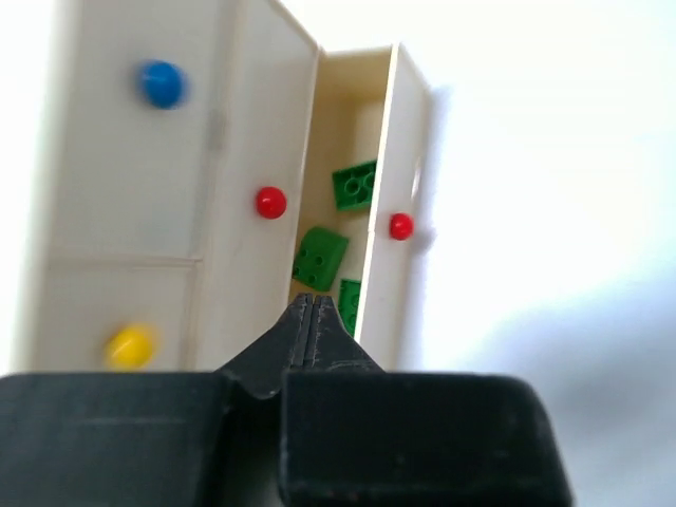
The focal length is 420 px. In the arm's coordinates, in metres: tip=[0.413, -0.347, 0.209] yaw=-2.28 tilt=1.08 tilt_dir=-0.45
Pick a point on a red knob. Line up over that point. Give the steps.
Red knob: at (270, 200)
Spot straight below the gripper: (429, 309)
Gap right in the picture ≈ -0.061 m
Gap up in the picture ≈ 0.060 m
Picture right, in the arm's axes = (cos(yaw), sin(yaw)) = (cos(-2.28), sin(-2.28)) = (-0.651, -0.759)
Picture up, in the arm's axes = (-sin(yaw), cos(yaw)) = (0.759, -0.651)
Move = gap right × picture right + gap up × picture up = -0.061 × (-0.651, -0.759) + 0.060 × (0.759, -0.651) = (0.085, 0.007) m
Target = tip + move = (0.413, -0.347) + (0.085, 0.007) = (0.498, -0.340) m
Distance to move = √(0.085² + 0.007²) = 0.085 m
Lined up before moving (within 0.02 m)? 0.085 ≥ 0.02, so no
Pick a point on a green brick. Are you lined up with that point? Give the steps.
Green brick: at (351, 287)
Spot straight below the gripper: (429, 309)
Gap right in the picture ≈ -0.058 m
Gap up in the picture ≈ 0.016 m
Picture right, in the arm's axes = (cos(yaw), sin(yaw)) = (cos(-2.28), sin(-2.28)) = (-0.651, -0.759)
Picture up, in the arm's axes = (-sin(yaw), cos(yaw)) = (0.759, -0.651)
Move = gap right × picture right + gap up × picture up = -0.058 × (-0.651, -0.759) + 0.016 × (0.759, -0.651) = (0.050, 0.034) m
Target = tip + move = (0.413, -0.347) + (0.050, 0.034) = (0.463, -0.313) m
Distance to move = √(0.050² + 0.034²) = 0.060 m
Lined up (within 0.02 m)? 0.060 ≥ 0.02, so no
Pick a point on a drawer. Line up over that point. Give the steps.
Drawer: at (90, 301)
Spot straight below the gripper: (429, 309)
Gap right in the picture ≈ -0.084 m
Gap up in the picture ≈ 0.000 m
Picture right, in the arm's axes = (cos(yaw), sin(yaw)) = (cos(-2.28), sin(-2.28)) = (-0.651, -0.759)
Picture up, in the arm's axes = (-sin(yaw), cos(yaw)) = (0.759, -0.651)
Move = gap right × picture right + gap up × picture up = -0.084 × (-0.651, -0.759) + 0.000 × (0.759, -0.651) = (0.055, 0.064) m
Target = tip + move = (0.413, -0.347) + (0.055, 0.064) = (0.468, -0.283) m
Distance to move = √(0.055² + 0.064²) = 0.084 m
Lined up before moving (within 0.02 m)? 0.084 ≥ 0.02, so no
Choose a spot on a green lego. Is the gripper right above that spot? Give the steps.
Green lego: at (322, 248)
Spot straight below the gripper: (429, 309)
Gap right in the picture ≈ -0.079 m
Gap up in the picture ≈ 0.049 m
Picture right, in the arm's axes = (cos(yaw), sin(yaw)) = (cos(-2.28), sin(-2.28)) = (-0.651, -0.759)
Picture up, in the arm's axes = (-sin(yaw), cos(yaw)) = (0.759, -0.651)
Move = gap right × picture right + gap up × picture up = -0.079 × (-0.651, -0.759) + 0.049 × (0.759, -0.651) = (0.089, 0.028) m
Target = tip + move = (0.413, -0.347) + (0.089, 0.028) = (0.502, -0.319) m
Distance to move = √(0.089² + 0.028²) = 0.093 m
Lined up (within 0.02 m)? 0.093 ≥ 0.02, so no
